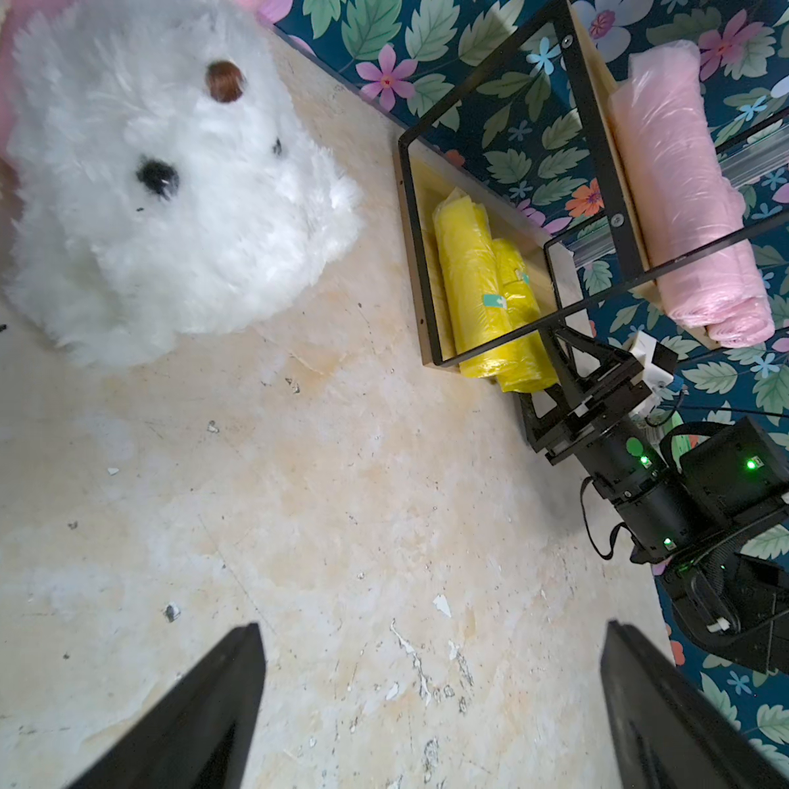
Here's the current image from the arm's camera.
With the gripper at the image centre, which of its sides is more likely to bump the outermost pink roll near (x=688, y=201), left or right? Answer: Right
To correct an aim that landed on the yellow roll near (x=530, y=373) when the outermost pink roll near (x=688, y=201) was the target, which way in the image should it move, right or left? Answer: Right
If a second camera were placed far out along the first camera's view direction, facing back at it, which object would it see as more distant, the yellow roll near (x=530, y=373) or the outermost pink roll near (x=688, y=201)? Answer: The outermost pink roll
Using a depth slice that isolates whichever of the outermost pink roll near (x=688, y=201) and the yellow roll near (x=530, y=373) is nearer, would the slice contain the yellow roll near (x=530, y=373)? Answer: No
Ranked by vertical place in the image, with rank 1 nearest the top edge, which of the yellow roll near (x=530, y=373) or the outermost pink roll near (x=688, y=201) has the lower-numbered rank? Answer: The outermost pink roll
